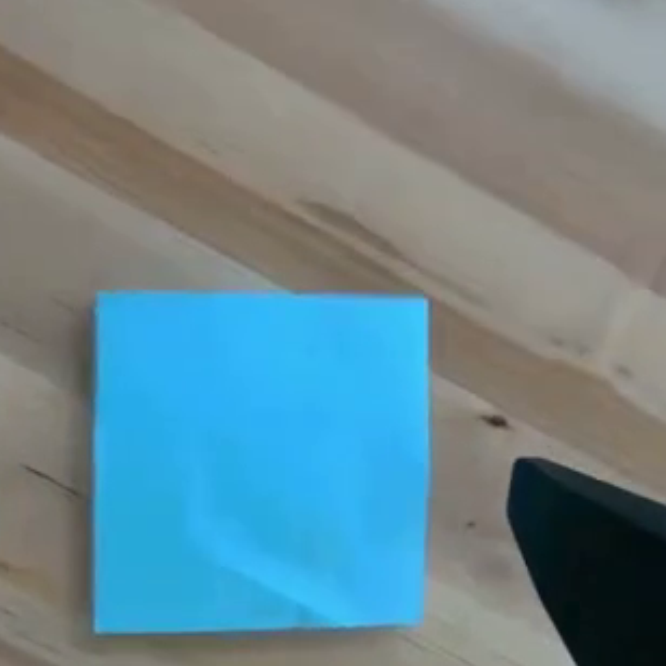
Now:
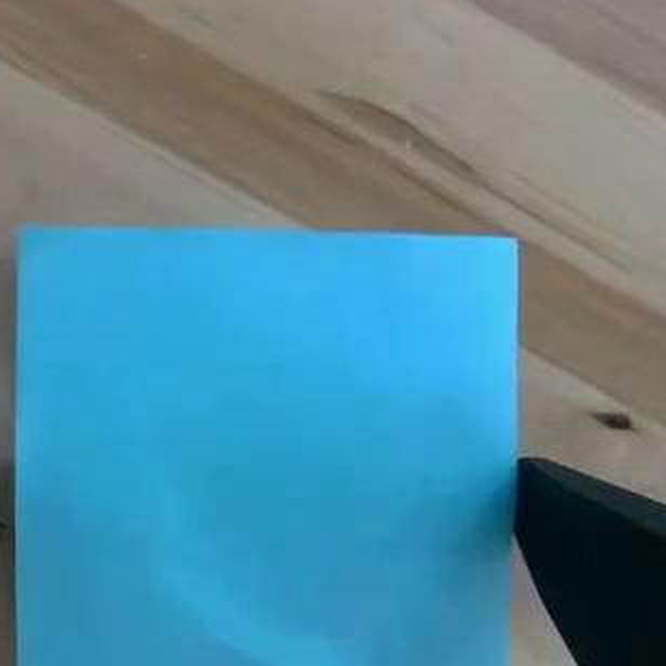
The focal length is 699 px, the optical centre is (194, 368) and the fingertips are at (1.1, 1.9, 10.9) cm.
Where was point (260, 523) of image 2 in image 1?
[259, 491]
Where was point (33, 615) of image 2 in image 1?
[105, 553]
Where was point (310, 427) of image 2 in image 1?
[291, 427]
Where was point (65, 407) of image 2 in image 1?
[128, 413]
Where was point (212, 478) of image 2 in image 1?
[229, 462]
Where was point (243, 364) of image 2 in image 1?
[246, 384]
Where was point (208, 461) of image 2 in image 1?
[224, 450]
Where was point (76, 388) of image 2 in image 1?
[135, 400]
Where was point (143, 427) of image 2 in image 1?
[180, 426]
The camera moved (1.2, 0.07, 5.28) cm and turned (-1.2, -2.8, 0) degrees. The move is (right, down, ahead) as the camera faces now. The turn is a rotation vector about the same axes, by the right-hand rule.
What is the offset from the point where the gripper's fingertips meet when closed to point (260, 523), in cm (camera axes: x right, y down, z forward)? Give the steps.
Same point in image 1: (259, 491)
Lens distortion: small
Corrected for the turn = (259, 491) rotated by (1.2, 2.8, 0) degrees = (293, 477)
Disparity in y = 477 - 523 = -46 px
Pixels from centre = 477 - 368 = 109 px
Depth = (focal length · move down - pixels from centre · move ahead) / disparity = (699 · 0.07 - 109 · 5.28) / (-46) = (48.93 - 575.52) / (-46) = -526.59 / (-46) = 11.4 cm
Right of the camera = (x - centre x) · depth / focal length = (260 - 194) · 11.4 / 699 = 1.1 cm
Down from the camera = (y - centre y) · depth / focal length = (523 - 368) · 11.4 / 699 = 2.5 cm
From the fingertips = (right, down, depth) - fingertips = (1.1, 2.5, 11.4) - (1.1, 1.9, 10.9) = (0.0, 0.6, 0.5) cm
Between the fingers? yes
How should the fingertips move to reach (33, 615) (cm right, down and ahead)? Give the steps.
Same point in image 1: (105, 553)
Lens distortion: small
Corrected for the turn = (105, 553) rotated by (1.2, 2.8, 0) degrees = (140, 537)
Disparity in x = 140 - 33 = 107 px
Pixels from centre = 140 - 194 = -54 px
Depth = (focal length · move right - pixels from centre · move ahead) / disparity = (699 · 1.2 - (-54) · 5.28) / 107 = (838.8 - (-285.12)) / 107 = 1123.92 / 107 = 10.5 cm
Right of the camera = (x - centre x) · depth / focal length = (33 - 194) · 10.5 / 699 = -2.4 cm
Down from the camera = (y - centre y) · depth / focal length = (615 - 368) · 10.5 / 699 = 3.7 cm
From the fingertips = (right, down, depth) - fingertips = (-2.4, 3.7, 10.5) - (1.1, 1.9, 10.9) = (-3.5, 1.8, -0.4) cm
Between the fingers? maybe
